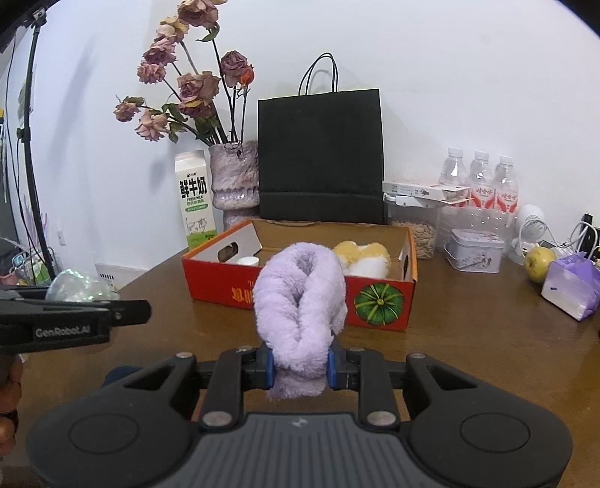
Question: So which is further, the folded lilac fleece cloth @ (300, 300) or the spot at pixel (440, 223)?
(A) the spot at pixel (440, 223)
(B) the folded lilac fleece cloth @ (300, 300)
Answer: A

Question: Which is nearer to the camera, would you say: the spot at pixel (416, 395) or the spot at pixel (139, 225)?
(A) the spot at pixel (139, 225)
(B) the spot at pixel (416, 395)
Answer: B

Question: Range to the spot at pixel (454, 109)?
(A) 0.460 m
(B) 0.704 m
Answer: A

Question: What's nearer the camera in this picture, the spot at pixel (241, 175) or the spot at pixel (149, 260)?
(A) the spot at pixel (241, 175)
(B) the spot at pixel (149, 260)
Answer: A

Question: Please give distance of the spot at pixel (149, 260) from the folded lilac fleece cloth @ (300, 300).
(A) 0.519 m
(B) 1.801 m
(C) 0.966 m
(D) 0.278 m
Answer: C

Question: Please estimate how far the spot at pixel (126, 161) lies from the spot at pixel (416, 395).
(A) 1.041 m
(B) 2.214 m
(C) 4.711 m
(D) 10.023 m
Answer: A

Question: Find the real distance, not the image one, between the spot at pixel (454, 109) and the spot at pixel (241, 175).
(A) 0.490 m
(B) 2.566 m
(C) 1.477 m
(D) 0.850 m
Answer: A

